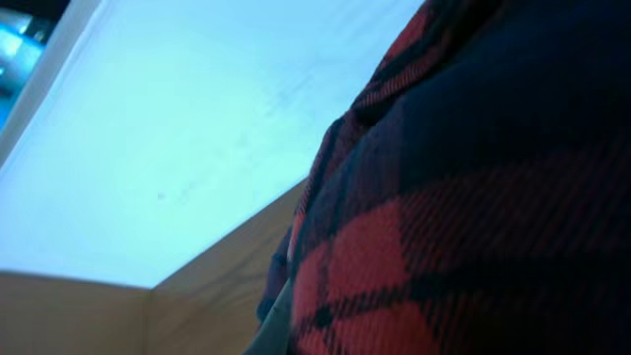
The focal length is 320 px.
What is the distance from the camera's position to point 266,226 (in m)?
0.598

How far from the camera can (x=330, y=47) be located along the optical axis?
0.383 metres

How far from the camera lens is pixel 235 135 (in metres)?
0.465

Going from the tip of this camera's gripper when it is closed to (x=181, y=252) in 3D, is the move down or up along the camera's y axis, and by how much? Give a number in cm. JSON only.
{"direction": "down", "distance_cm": 13.0}

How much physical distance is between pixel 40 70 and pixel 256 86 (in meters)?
0.232

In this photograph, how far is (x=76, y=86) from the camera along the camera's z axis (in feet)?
1.185

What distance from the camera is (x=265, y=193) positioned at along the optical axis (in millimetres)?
588

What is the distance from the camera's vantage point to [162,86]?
1.253 feet

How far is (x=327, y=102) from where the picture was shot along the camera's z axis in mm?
448

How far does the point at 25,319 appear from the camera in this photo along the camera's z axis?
611 millimetres

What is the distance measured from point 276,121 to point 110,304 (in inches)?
24.33

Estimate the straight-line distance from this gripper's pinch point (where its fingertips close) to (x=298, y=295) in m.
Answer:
0.027

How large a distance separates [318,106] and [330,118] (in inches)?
1.21

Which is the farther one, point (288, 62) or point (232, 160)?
point (232, 160)

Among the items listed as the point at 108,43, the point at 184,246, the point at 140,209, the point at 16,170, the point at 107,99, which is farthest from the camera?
the point at 184,246

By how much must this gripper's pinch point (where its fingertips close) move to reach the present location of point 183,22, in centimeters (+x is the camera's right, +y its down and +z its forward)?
(-13.8, -19.6, 23.5)

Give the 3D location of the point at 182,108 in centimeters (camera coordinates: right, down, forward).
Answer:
(-17.5, -9.0, 41.4)

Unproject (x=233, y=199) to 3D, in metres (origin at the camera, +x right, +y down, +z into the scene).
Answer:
(-0.154, 0.039, 0.585)

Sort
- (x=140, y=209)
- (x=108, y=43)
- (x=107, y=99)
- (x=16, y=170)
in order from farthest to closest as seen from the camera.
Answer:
(x=140, y=209)
(x=16, y=170)
(x=107, y=99)
(x=108, y=43)

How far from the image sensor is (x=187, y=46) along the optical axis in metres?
0.351

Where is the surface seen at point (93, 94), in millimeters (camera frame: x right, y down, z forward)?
(-264, -99, 373)

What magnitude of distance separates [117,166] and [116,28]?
8.63 inches

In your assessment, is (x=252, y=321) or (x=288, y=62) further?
(x=252, y=321)

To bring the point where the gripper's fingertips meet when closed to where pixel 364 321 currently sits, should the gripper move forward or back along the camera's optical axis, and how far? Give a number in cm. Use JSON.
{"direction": "back", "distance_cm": 3.9}

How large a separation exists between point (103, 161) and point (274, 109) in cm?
25.8

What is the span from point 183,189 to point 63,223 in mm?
220

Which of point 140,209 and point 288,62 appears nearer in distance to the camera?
point 288,62
